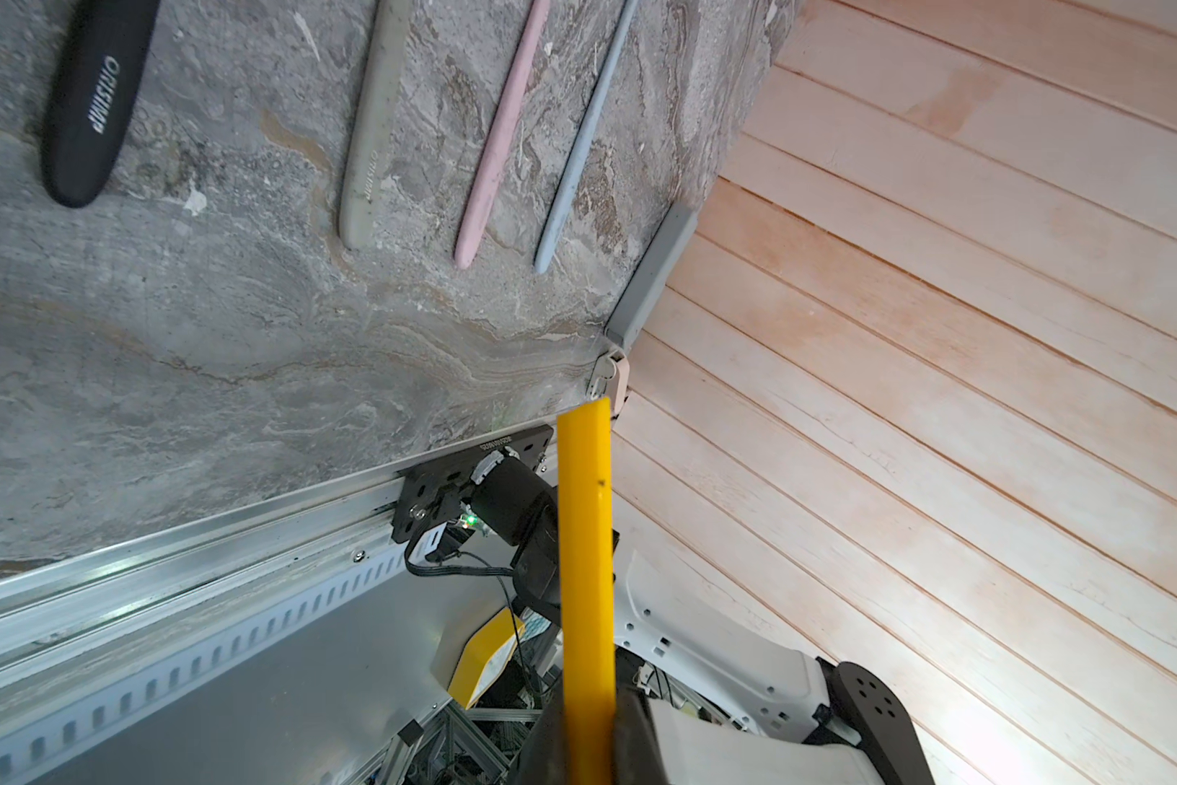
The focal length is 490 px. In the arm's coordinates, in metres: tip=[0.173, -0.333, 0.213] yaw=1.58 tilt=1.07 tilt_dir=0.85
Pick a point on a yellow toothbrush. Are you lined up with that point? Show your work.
Yellow toothbrush: pixel (585, 561)
Spot straight below the gripper: (78, 261)
Gap right in the image ≈ 0.018 m
Gap up in the image ≈ 0.023 m, after correcting for the viewing angle (in raw pixels, the point is below the landing spot)
Image right, in the arm's axes = (cos(yaw), sin(yaw)) = (cos(1.58), sin(1.58)) = (-0.009, 1.000)
Image up, in the arm's axes = (-sin(yaw), cos(yaw)) = (-1.000, -0.009)
Move = gap right * image right + gap up * image up = 0.018 * (-0.009, 1.000) + 0.023 * (-1.000, -0.009) = (-0.023, 0.018) m
New position = tip + move = (0.173, -0.333) + (-0.023, 0.018) = (0.150, -0.315) m
Distance to move = sqrt((-0.023)^2 + 0.018^2) = 0.029 m
Lined up (within 0.02 m)? 0.029 >= 0.02, so no
